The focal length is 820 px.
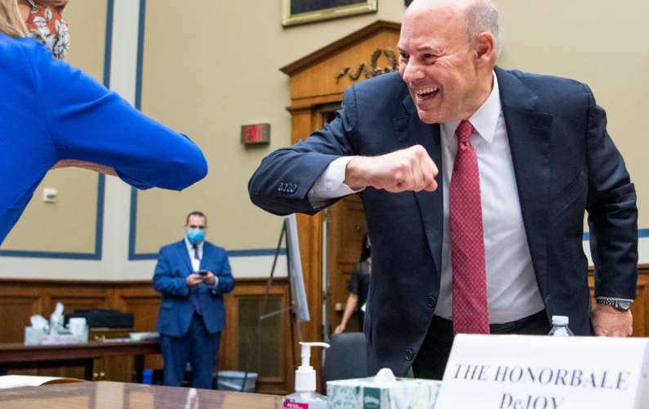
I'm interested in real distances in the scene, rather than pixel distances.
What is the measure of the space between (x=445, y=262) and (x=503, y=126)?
12.6 inches

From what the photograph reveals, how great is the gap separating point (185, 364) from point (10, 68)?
5734 millimetres

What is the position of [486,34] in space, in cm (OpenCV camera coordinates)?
(32, -34, 162)

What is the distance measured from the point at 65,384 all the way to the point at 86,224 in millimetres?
5948

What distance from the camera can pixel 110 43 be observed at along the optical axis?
8.24 m

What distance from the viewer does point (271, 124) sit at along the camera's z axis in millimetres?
7451

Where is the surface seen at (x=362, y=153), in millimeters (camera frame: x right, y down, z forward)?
(79, -106, 1704)

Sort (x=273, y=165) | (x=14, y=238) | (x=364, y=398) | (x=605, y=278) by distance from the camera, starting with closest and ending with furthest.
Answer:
(x=364, y=398), (x=273, y=165), (x=605, y=278), (x=14, y=238)

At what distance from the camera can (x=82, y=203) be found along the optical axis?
801cm

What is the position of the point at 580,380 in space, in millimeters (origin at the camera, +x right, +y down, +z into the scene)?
(245, 168, 792)

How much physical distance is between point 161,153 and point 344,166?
0.94 feet

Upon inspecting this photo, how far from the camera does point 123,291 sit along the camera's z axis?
8099 mm

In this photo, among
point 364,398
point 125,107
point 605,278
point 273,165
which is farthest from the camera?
point 605,278

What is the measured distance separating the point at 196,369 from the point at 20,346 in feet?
4.56

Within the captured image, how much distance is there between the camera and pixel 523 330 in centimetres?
163

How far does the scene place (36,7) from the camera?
1256 mm

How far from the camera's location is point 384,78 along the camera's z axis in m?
1.78

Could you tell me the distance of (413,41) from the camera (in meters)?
1.54

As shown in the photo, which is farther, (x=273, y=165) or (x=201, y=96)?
(x=201, y=96)

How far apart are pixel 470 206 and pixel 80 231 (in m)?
6.93

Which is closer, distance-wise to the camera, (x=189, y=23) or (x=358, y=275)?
(x=358, y=275)

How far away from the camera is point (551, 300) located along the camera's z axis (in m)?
1.59

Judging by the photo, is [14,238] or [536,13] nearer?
[536,13]
